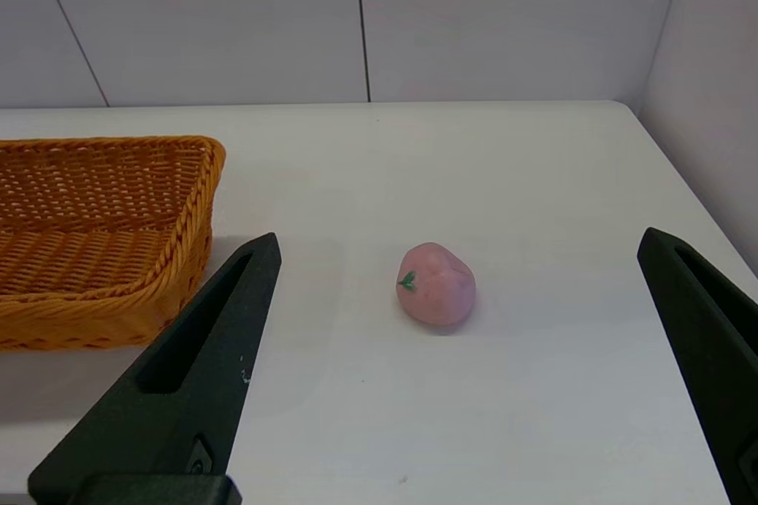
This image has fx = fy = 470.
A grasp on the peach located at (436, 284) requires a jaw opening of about 6 cm.
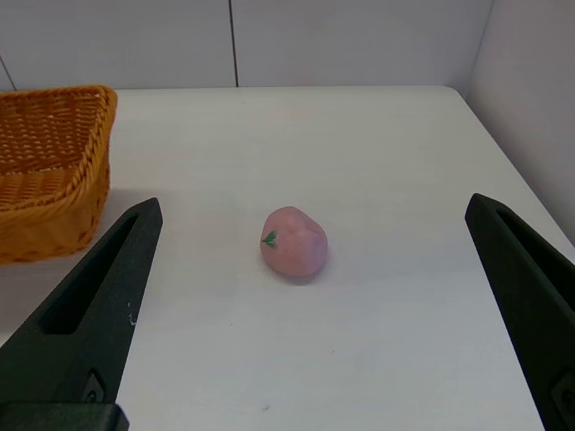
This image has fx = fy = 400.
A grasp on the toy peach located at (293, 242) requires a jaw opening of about 6 cm.
